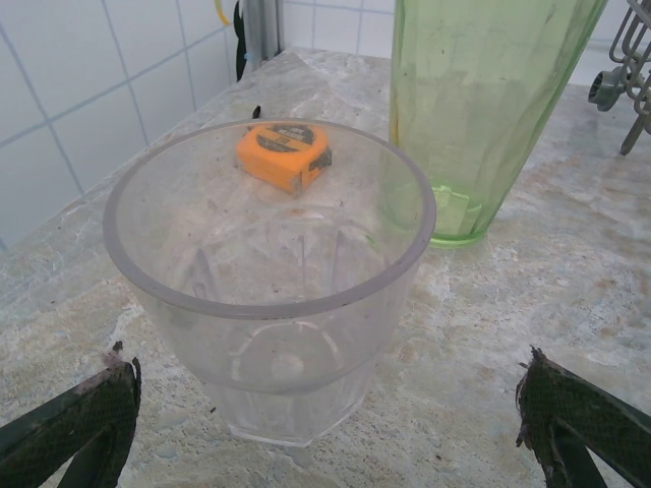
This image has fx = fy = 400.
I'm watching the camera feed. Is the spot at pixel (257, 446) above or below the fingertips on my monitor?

The spot at pixel (257, 446) appears below the fingertips in the picture.

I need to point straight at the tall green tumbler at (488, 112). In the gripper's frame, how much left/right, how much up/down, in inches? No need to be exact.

To line the gripper up with the tall green tumbler at (488, 112) in its own frame, it should move 3 in to the right and 2 in up.

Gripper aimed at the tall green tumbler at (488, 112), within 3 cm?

no

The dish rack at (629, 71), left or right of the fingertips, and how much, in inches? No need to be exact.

The arm's lateral step to align the jaws with the dish rack at (629, 71) is 10 in to the right.

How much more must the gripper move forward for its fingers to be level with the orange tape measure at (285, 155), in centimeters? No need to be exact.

For the fingertips to be even with the orange tape measure at (285, 155), the arm must advance 7 cm.

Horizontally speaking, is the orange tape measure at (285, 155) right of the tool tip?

no

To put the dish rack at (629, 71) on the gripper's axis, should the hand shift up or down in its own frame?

In the tool frame, pointing straight at the dish rack at (629, 71) requires the gripper to move up.

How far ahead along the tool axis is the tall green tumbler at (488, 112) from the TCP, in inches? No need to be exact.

Along the tool axis, the tall green tumbler at (488, 112) sits beyond the tool tip by 4 in.

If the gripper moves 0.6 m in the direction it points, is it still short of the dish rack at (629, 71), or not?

no

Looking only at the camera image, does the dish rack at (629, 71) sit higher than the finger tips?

Yes.

